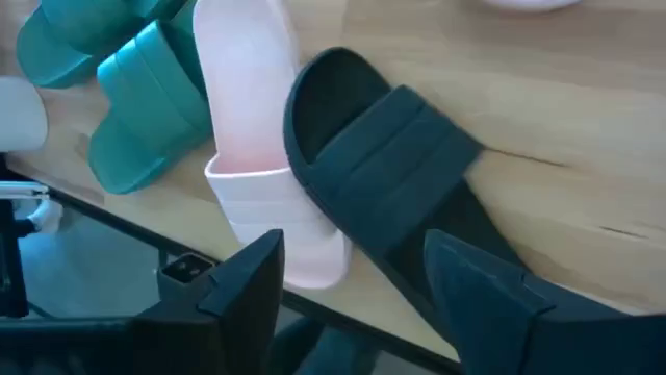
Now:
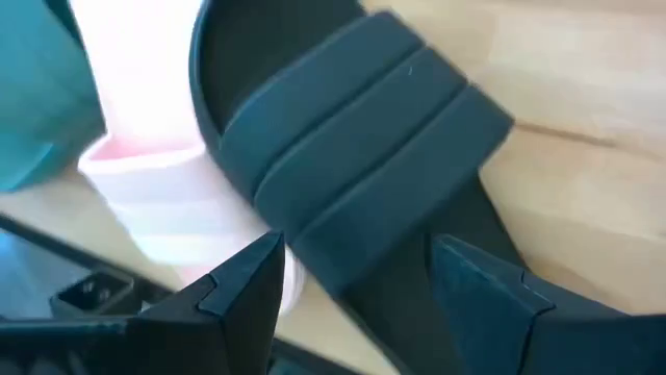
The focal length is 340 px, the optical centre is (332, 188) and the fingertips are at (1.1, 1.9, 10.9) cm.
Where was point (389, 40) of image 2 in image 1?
[406, 103]
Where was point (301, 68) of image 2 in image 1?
[357, 124]
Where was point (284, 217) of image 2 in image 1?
[348, 215]
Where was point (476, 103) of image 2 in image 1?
[460, 139]
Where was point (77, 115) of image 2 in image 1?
[186, 138]
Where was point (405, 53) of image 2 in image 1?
[416, 111]
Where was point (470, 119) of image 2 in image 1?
[455, 148]
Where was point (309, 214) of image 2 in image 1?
[363, 213]
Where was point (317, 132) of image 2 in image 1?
[367, 163]
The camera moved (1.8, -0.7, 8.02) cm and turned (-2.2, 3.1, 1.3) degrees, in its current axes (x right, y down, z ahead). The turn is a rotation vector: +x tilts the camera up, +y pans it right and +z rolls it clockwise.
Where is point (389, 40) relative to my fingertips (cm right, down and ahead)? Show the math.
Match in image 1: (406, 103)
Lens distortion: small
Without the rotation = (406, 103) rotated by (2.2, -3.1, -1.3) degrees = (386, 88)
Shift in y = 88 - 40 = 48 px
Pixels from centre = 88 - 188 = -100 px
Depth = (focal length * move down - pixels from centre * move ahead) / shift = (340 * (-0.7) - (-100) * 8.02) / 48 = (-238 - (-802)) / 48 = 564 / 48 = 11.8 cm
Right of the camera = (x - centre x) * depth / focal length = (389 - 332) * 11.8 / 340 = 2.0 cm
Down from the camera = (y - centre y) * depth / focal length = (40 - 188) * 11.8 / 340 = -5.1 cm
Offset = (right, down, depth) - fingertips = (2.0, -5.1, 11.8) - (1.1, 1.9, 10.9) = (0.9, -7.0, 0.9) cm
If I closed now, would that point be between the fingertips? no
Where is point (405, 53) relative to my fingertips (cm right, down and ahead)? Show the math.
Match in image 1: (416, 111)
Lens distortion: small
Without the rotation = (416, 111) rotated by (2.2, -3.1, -1.3) degrees = (396, 96)
Shift in y = 96 - 53 = 43 px
Pixels from centre = 96 - 188 = -92 px
Depth = (focal length * move down - pixels from centre * move ahead) / shift = (340 * (-0.7) - (-92) * 8.02) / 43 = (-238 - (-737.84)) / 43 = 499.84 / 43 = 11.6 cm
Right of the camera = (x - centre x) * depth / focal length = (405 - 332) * 11.6 / 340 = 2.5 cm
Down from the camera = (y - centre y) * depth / focal length = (53 - 188) * 11.6 / 340 = -4.6 cm
Offset = (right, down, depth) - fingertips = (2.5, -4.6, 11.6) - (1.1, 1.9, 10.9) = (1.4, -6.5, 0.7) cm
If I closed now, would that point be between the fingertips? no
